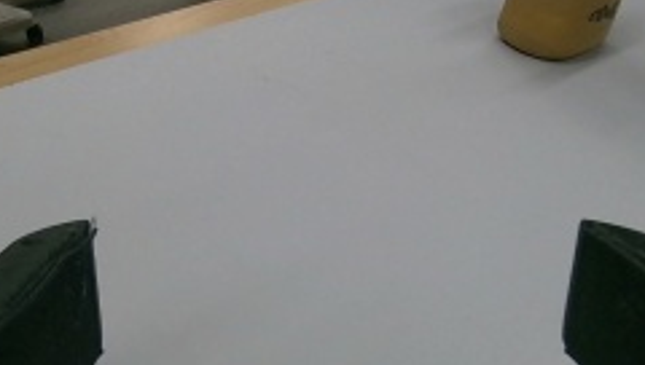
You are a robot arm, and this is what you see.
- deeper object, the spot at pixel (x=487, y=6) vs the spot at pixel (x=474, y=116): the spot at pixel (x=487, y=6)
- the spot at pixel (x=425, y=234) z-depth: 294 mm
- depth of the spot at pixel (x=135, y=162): 334 mm
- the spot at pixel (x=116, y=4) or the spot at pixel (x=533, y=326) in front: the spot at pixel (x=533, y=326)
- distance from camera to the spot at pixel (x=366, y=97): 397 mm
